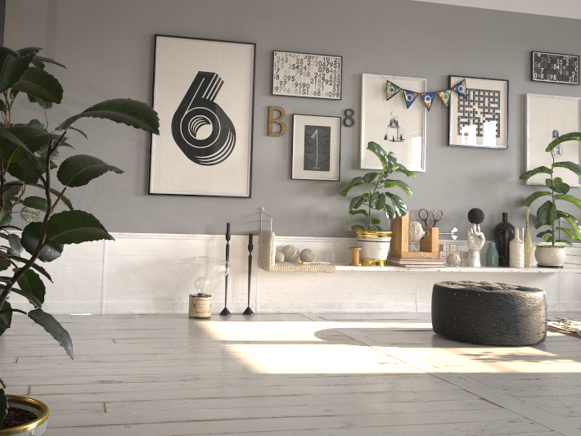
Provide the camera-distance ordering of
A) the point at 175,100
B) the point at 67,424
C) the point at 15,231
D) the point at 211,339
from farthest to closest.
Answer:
1. the point at 175,100
2. the point at 15,231
3. the point at 211,339
4. the point at 67,424

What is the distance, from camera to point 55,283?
5.25 meters

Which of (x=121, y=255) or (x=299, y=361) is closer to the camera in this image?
(x=299, y=361)

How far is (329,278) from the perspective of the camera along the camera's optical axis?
5922 millimetres

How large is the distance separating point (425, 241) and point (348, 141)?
1.03 metres

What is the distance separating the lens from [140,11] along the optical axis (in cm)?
539

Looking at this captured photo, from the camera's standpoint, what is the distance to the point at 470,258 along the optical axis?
6110mm

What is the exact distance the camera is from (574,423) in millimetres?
3025

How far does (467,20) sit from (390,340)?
3076mm

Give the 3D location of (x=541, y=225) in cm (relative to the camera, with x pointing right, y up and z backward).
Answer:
(215, -5, -640)

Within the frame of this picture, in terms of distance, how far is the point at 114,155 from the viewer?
17.6 ft

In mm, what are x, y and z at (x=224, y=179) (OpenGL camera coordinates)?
(-513, 299, -5610)

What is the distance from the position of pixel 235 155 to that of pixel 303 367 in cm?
227

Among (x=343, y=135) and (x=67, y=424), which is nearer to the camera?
(x=67, y=424)

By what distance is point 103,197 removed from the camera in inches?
210

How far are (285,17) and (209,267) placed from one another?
7.03ft

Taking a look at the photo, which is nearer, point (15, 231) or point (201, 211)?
point (15, 231)

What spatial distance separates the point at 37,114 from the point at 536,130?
167 inches

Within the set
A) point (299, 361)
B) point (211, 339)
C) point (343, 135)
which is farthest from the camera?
point (343, 135)

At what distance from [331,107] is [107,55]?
184 cm

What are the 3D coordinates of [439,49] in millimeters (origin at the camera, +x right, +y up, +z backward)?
(1274, 1447, -6199)

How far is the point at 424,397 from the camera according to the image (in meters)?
3.33

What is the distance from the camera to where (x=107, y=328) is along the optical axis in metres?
4.72
